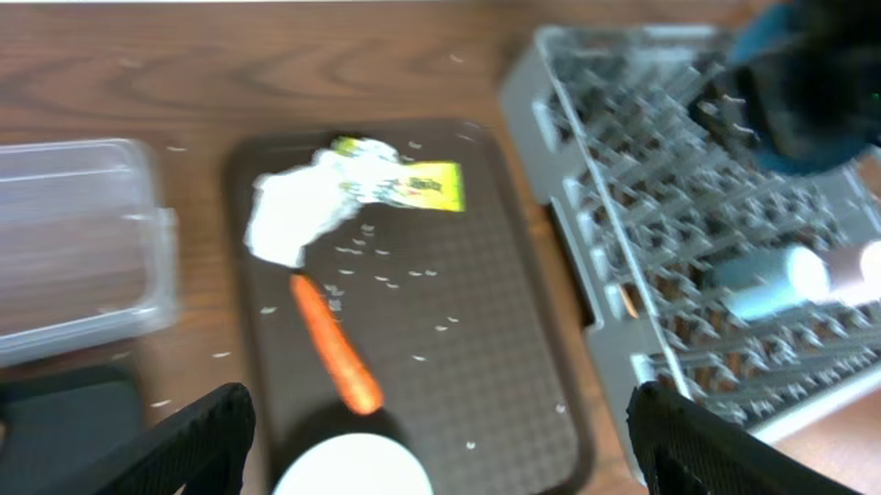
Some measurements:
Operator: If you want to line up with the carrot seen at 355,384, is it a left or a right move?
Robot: left
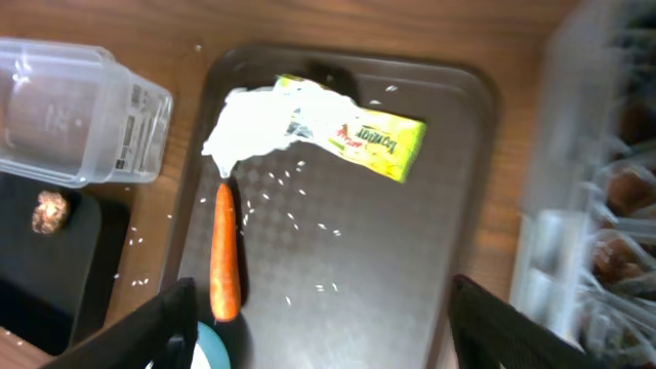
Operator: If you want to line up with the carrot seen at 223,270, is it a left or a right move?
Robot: left
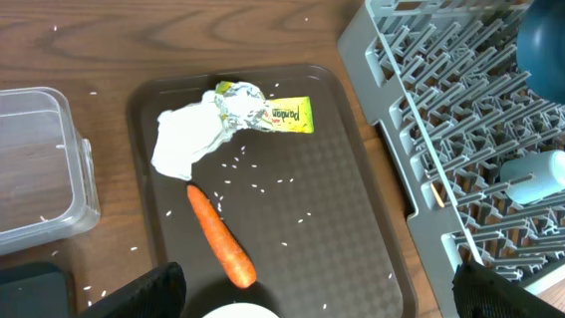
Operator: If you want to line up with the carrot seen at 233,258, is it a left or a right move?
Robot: left
